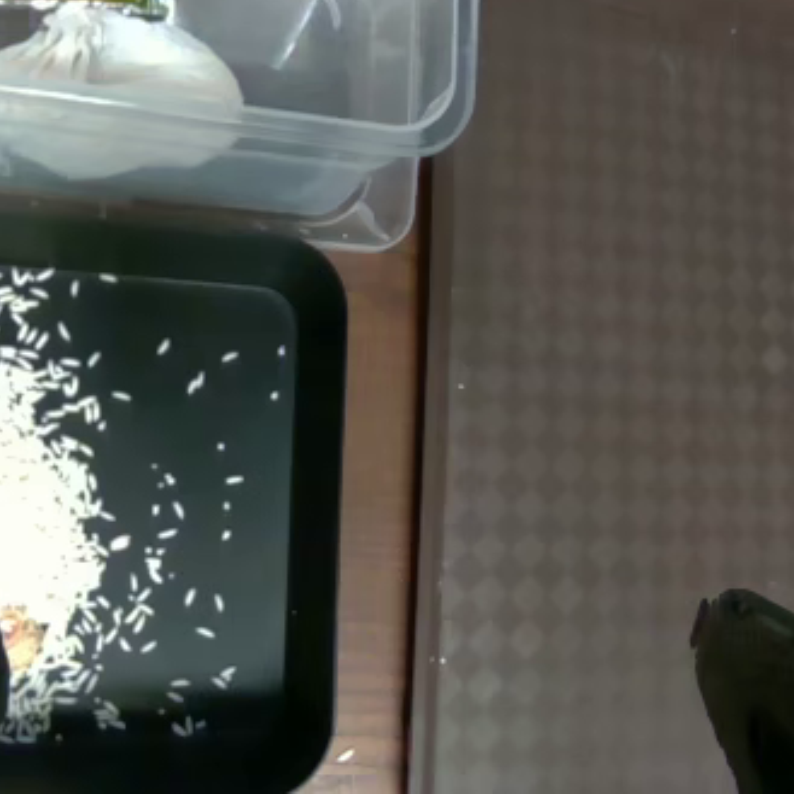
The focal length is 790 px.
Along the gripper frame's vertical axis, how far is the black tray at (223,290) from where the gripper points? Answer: down: 3.7 centimetres
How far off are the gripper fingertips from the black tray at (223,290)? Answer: 22.3 centimetres
